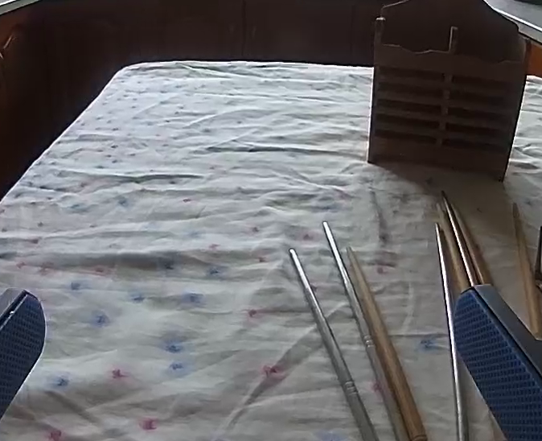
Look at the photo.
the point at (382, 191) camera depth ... 43 cm
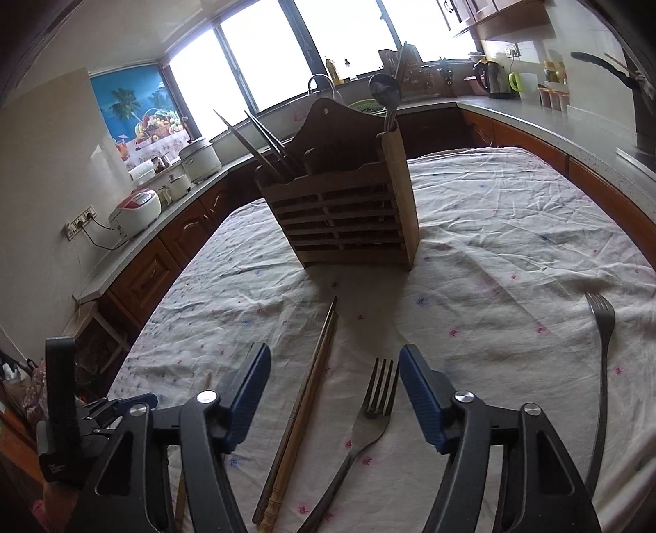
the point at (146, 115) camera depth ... 135 cm
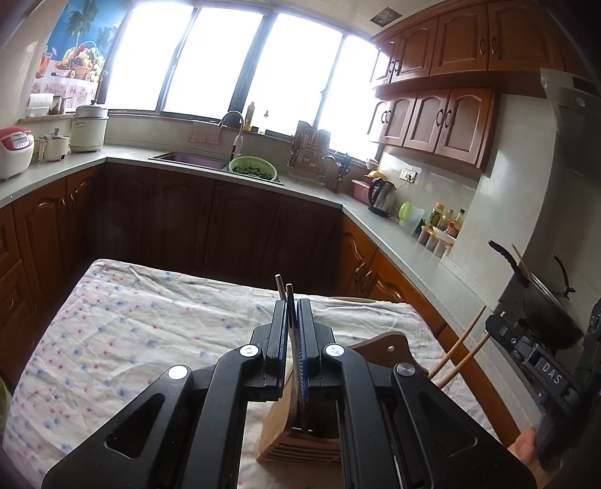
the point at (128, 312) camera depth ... 30 cm
